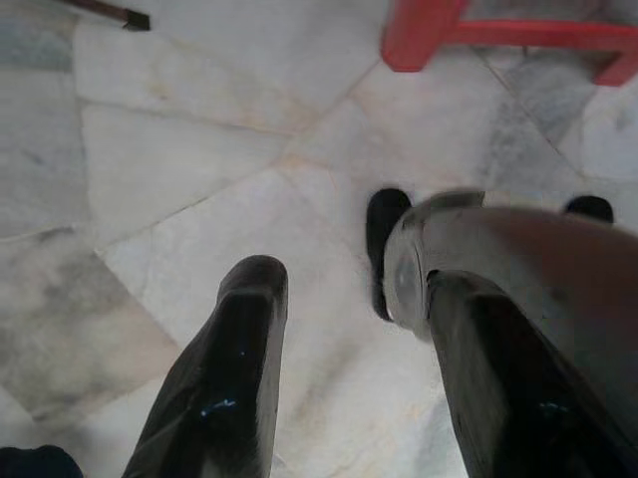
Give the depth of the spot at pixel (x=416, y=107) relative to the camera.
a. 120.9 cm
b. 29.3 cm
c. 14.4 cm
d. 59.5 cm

d

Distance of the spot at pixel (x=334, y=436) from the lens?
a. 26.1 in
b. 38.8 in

a

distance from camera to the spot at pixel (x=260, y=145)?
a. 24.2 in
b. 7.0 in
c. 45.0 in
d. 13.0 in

a

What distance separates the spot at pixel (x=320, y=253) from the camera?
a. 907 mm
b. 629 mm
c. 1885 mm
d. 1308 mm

b

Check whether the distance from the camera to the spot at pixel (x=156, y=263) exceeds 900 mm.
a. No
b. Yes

a

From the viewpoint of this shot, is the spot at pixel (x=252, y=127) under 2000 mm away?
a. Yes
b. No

a

